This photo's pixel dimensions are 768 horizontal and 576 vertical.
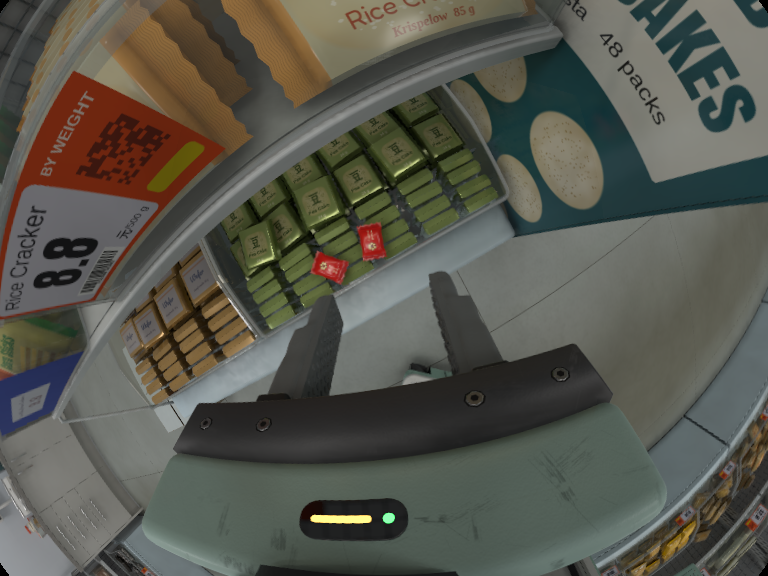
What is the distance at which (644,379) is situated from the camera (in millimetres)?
826

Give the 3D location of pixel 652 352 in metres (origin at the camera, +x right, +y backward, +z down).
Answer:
(1.151, -0.812, 0.277)

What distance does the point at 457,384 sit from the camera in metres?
0.060

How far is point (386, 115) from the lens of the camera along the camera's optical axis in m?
0.378

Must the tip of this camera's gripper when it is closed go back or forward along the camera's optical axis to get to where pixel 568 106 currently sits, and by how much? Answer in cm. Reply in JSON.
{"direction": "forward", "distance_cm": 2.4}

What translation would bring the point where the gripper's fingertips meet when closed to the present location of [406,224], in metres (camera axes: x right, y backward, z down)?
(0.031, -0.235, -0.094)

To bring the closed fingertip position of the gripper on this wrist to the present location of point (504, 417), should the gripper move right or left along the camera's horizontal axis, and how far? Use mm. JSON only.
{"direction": "right", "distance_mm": 24}

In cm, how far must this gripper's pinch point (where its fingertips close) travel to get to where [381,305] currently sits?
31.9

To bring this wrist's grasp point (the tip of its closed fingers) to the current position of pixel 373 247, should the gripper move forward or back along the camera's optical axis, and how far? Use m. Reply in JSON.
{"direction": "forward", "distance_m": 0.228}

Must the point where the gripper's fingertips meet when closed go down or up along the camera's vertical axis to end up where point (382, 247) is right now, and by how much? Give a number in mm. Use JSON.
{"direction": "up", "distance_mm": 61}

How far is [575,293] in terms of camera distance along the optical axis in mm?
823

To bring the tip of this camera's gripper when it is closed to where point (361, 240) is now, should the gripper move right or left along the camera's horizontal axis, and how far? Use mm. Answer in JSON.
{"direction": "left", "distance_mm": 31}

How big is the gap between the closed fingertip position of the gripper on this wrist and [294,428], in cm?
10.0

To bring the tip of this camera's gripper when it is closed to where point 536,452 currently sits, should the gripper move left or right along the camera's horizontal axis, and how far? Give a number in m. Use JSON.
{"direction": "right", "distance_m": 0.027}

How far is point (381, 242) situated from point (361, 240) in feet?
0.090

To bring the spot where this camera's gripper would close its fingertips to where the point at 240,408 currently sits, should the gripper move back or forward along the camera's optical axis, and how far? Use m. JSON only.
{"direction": "back", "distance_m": 0.086}

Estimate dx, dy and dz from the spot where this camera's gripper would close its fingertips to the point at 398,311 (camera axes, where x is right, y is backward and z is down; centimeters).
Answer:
(4.5, -72.2, 6.6)

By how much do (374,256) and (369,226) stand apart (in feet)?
0.138

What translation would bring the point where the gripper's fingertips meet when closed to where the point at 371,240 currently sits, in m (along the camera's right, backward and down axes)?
(-0.017, -0.227, -0.070)

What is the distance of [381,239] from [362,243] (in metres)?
0.026
